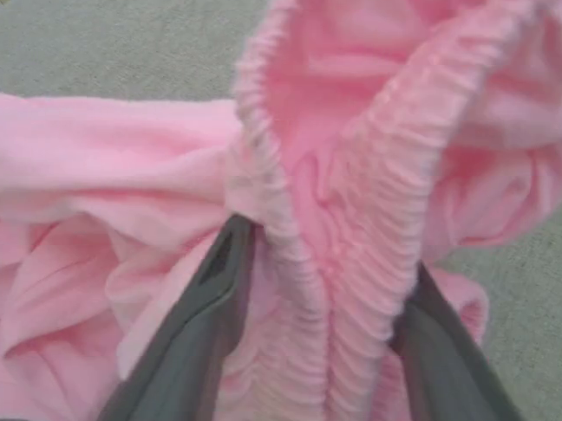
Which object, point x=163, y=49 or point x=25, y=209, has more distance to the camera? point x=163, y=49
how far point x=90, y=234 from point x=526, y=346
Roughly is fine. ~187 mm
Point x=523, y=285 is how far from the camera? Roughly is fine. ~192 mm
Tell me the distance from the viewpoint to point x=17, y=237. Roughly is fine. ~167 mm
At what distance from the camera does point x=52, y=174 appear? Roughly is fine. ~135 mm
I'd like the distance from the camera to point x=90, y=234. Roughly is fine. ~162 mm
